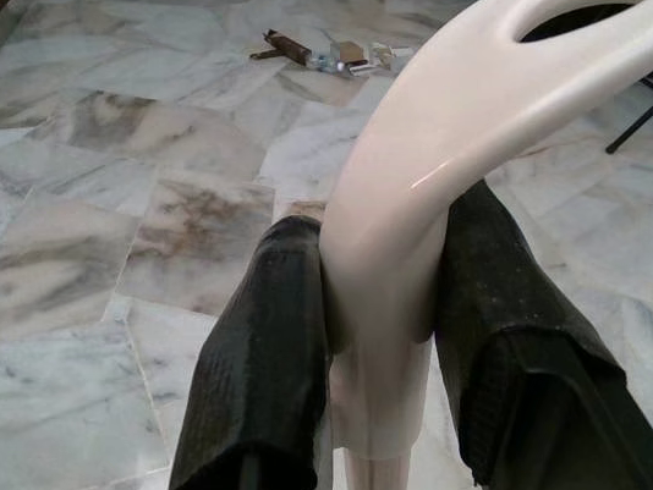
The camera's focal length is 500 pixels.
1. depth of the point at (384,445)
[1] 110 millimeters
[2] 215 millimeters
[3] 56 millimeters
1
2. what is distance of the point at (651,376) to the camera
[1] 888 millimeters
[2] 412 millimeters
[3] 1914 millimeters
1
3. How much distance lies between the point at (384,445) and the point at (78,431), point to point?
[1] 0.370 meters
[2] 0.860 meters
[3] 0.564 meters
2
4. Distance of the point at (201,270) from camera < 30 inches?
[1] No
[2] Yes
1
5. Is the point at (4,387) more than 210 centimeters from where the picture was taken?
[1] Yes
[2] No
2
